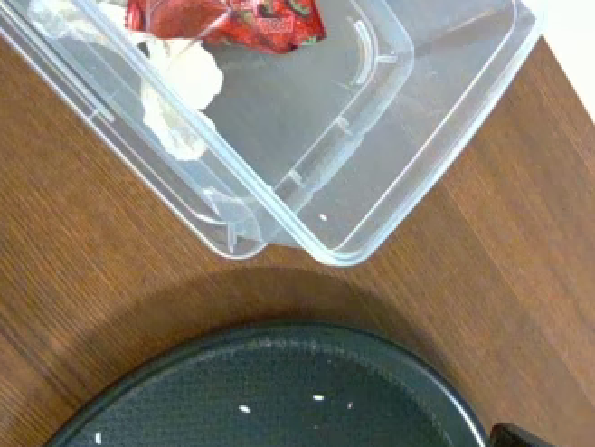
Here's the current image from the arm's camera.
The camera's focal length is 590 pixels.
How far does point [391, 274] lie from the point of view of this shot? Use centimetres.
40.0
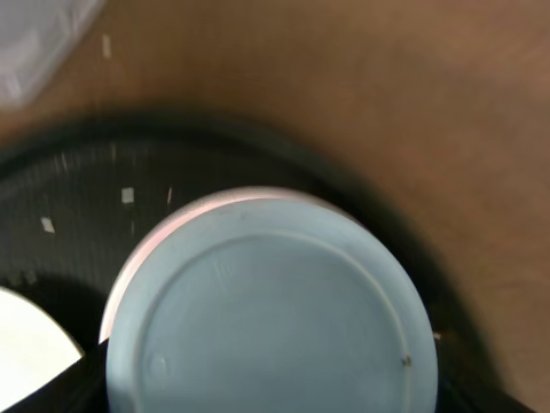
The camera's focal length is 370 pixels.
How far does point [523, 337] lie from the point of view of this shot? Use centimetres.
18.2
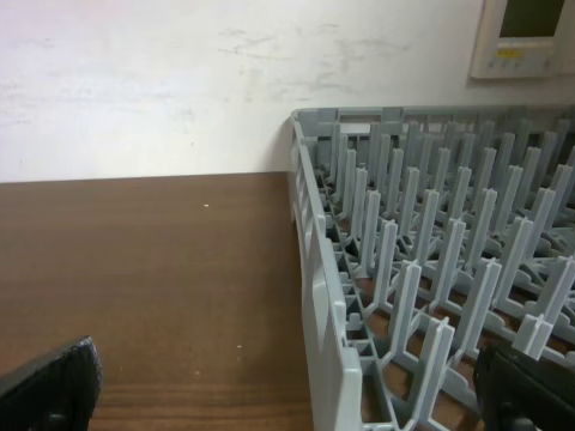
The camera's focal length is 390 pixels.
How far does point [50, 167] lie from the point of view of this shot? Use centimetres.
59.1
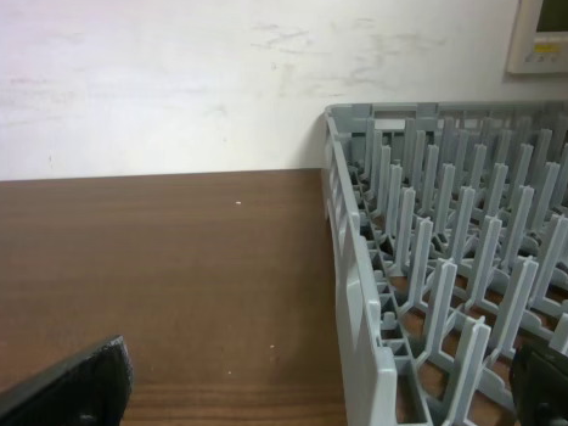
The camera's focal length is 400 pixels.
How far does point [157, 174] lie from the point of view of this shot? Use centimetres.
63.1
